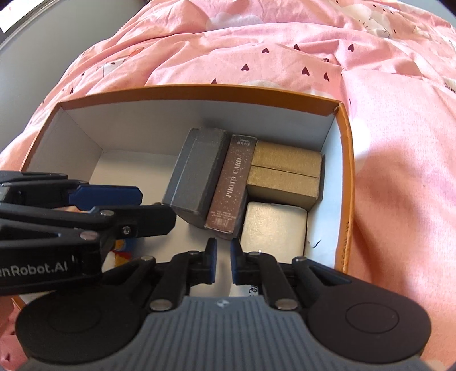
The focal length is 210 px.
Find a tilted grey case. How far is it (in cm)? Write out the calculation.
Pixel: (197, 174)
Edges: (174, 167), (217, 180)
Apparent span = √((217 - 174)² + (180 - 167)²) = 45 px
True span ≈ 3.7 cm
Depth = focal length × true span / apparent span = 210 × 3.7 / 45 = 17.3 cm
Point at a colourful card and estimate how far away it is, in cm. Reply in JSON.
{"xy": [121, 253], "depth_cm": 18.2}
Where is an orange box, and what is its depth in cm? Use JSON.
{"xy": [199, 88], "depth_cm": 14.6}
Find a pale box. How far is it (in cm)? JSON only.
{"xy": [273, 225], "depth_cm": 18.5}
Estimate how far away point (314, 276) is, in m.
0.074
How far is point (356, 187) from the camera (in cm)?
16.3
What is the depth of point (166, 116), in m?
0.184
